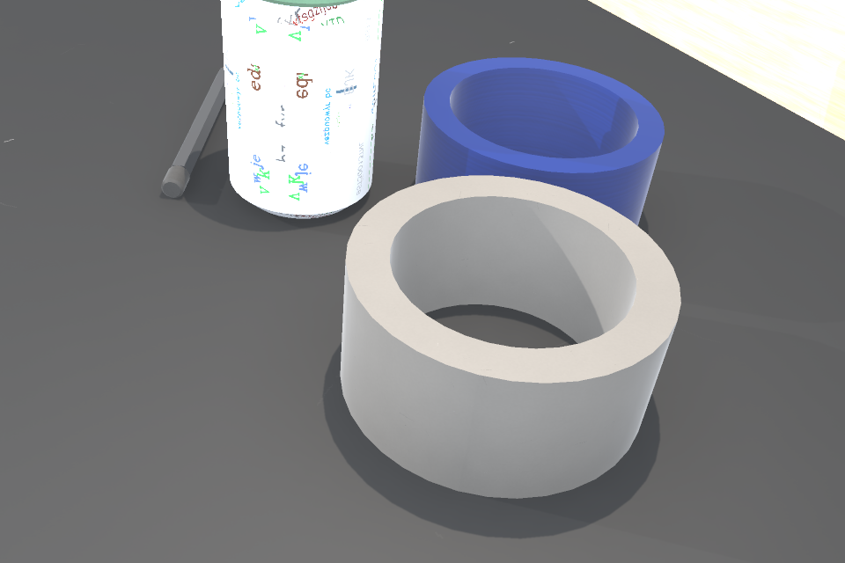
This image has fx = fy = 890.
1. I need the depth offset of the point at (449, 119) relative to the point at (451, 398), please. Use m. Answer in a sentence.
The depth of the point at (449, 119) exceeds that of the point at (451, 398) by 0.101 m.
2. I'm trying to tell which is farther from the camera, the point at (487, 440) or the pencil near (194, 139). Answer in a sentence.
Depth comparison of the point at (487, 440) and the pencil near (194, 139): the farther is the pencil near (194, 139).
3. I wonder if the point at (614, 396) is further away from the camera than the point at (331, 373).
no
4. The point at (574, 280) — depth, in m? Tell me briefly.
The camera depth at the point at (574, 280) is 0.312 m.
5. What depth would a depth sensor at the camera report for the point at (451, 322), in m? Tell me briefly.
The camera depth at the point at (451, 322) is 0.324 m.
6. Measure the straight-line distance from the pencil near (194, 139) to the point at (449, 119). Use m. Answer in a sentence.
Taking depth into account, the pencil near (194, 139) and the point at (449, 119) are 0.120 m apart.
